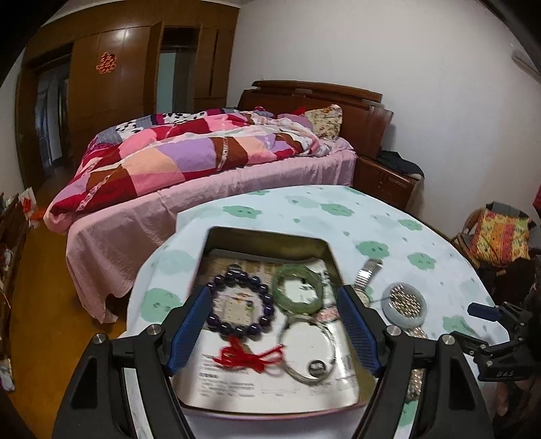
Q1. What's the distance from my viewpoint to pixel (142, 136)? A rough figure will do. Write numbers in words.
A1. Seven hundred ninety millimetres.

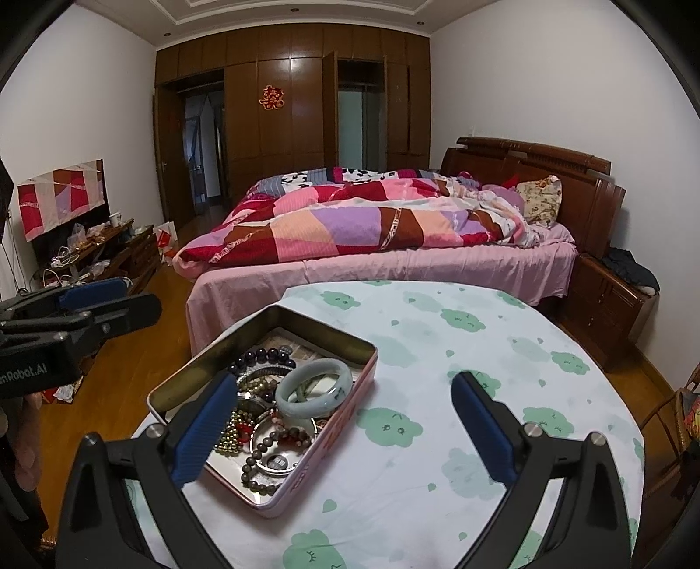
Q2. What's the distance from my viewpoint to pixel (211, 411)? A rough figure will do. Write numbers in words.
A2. Eighty-one millimetres.

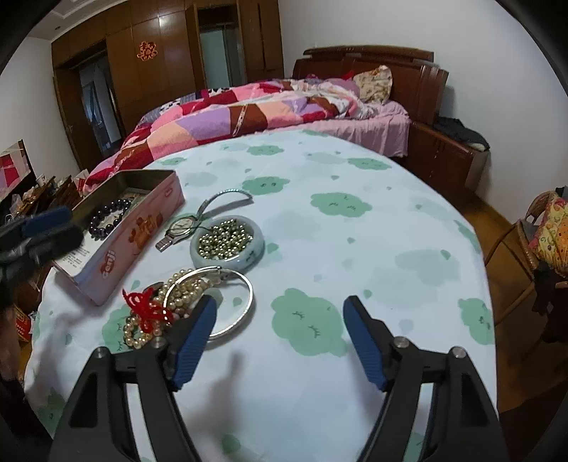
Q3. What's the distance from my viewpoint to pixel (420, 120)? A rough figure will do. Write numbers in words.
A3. One thousand eighty-one millimetres.

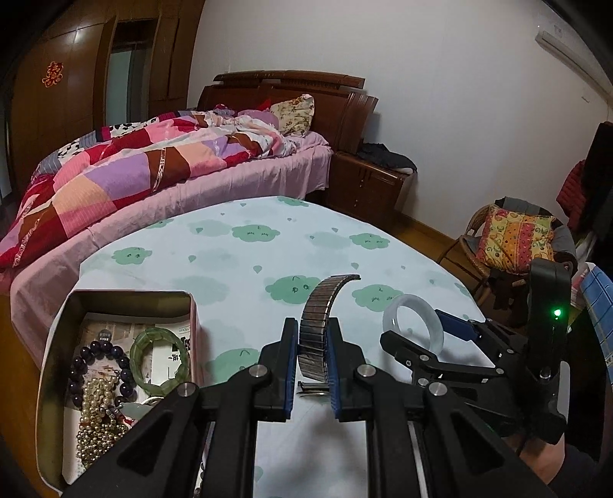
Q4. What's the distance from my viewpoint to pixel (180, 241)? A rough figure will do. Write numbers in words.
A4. Two hundred ninety-six millimetres.

